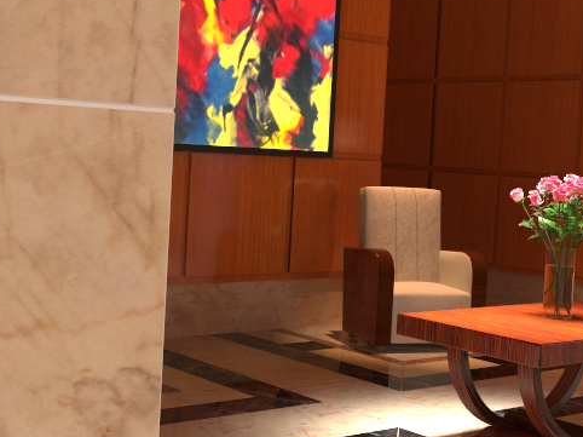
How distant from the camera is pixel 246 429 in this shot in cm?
449

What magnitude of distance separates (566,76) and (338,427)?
16.1 feet

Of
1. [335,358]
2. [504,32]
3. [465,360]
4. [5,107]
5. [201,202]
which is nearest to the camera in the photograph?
[5,107]

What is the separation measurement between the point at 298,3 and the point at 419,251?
1755 mm

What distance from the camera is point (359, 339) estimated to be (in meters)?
6.77

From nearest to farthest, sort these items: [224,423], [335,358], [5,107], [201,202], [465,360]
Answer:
[5,107], [465,360], [224,423], [335,358], [201,202]

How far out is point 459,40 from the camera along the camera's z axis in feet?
31.0

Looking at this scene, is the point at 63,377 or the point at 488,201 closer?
the point at 63,377

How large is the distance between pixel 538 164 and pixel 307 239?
2634 mm

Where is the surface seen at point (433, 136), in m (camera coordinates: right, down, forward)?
(1.29, -0.75, 9.72)

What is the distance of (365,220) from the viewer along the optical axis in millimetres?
6781

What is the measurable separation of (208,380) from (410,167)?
5.00 meters

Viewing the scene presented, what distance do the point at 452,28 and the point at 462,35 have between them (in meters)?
0.14

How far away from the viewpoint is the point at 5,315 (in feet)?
2.50

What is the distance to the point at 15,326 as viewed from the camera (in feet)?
2.51

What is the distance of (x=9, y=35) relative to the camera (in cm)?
74

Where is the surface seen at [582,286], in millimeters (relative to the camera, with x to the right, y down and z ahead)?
(2310, 537, 8487)

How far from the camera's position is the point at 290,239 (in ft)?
23.0

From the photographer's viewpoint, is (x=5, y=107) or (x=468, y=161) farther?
(x=468, y=161)

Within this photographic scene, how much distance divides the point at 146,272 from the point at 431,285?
19.2 feet

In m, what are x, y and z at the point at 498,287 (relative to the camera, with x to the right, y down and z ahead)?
(1.78, 0.59, 9.16)

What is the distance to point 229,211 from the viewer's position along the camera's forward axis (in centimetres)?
664

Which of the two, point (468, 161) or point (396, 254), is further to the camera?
point (468, 161)
